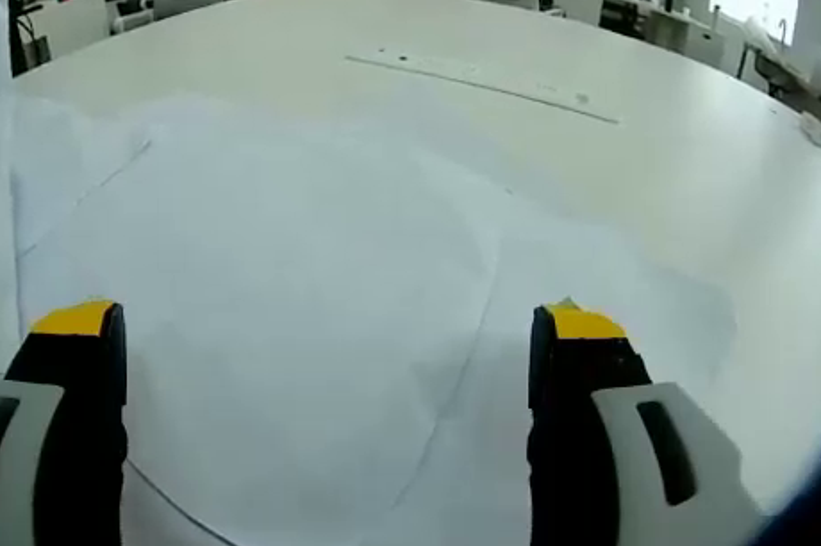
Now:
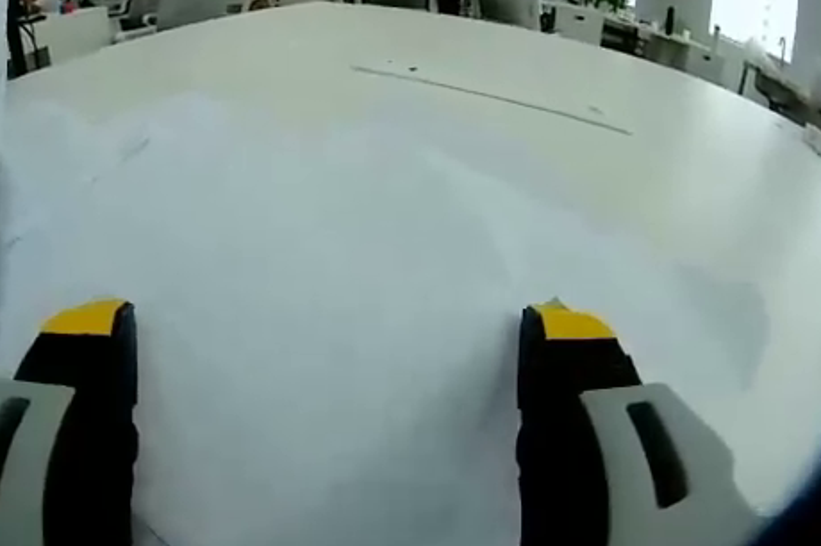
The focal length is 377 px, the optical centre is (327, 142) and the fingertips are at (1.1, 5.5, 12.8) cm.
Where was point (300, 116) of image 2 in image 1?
[296, 112]
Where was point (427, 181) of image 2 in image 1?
[416, 178]
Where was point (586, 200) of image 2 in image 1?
[572, 197]
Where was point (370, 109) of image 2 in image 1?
[363, 103]
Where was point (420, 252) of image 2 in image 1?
[410, 252]
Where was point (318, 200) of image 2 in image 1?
[313, 198]
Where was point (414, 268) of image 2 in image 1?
[405, 268]
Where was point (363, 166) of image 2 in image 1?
[355, 163]
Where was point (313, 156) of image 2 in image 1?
[308, 153]
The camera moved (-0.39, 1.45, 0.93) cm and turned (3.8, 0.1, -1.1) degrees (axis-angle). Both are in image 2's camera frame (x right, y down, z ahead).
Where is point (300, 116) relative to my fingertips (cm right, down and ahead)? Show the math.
Same point in image 1: (296, 112)
Lens distortion: small
Without the rotation = (296, 112) rotated by (-3.8, -0.1, 1.1) degrees = (296, 136)
Shift in y = 136 - 116 = 20 px
Pixels from centre = 136 - 142 = -6 px
Depth = (focal length * move down - pixels from centre * move ahead) / shift = (377 * 1.45 - (-6) * 0.93) / 20 = (546.65 - (-5.58)) / 20 = 552.23 / 20 = 27.6 cm
Right of the camera = (x - centre x) * depth / focal length = (300 - 327) * 27.6 / 377 = -2.0 cm
Down from the camera = (y - centre y) * depth / focal length = (116 - 142) * 27.6 / 377 = -1.9 cm
Offset = (right, down, depth) - fingertips = (-2.0, -1.9, 27.6) - (1.1, 5.5, 12.8) = (-3.1, -7.4, 14.8) cm
Would the fingertips close on that exact spot? no
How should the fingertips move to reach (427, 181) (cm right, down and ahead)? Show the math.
Same point in image 1: (416, 178)
Lens distortion: small
Without the rotation = (416, 178) rotated by (-3.8, -0.1, 1.1) degrees = (415, 205)
Shift in y = 205 - 181 = 24 px
Pixels from centre = 205 - 142 = 63 px
Depth = (focal length * move down - pixels from centre * move ahead) / shift = (377 * 1.45 - 63 * 0.93) / 24 = (546.65 - 58.59) / 24 = 488.06 / 24 = 20.3 cm
Right of the camera ≈ 5.5 cm
Down from the camera ≈ 2.2 cm
Offset = (right, down, depth) - fingertips = (5.5, 2.2, 20.3) - (1.1, 5.5, 12.8) = (4.4, -3.3, 7.5) cm
Would the fingertips close on that exact spot? no
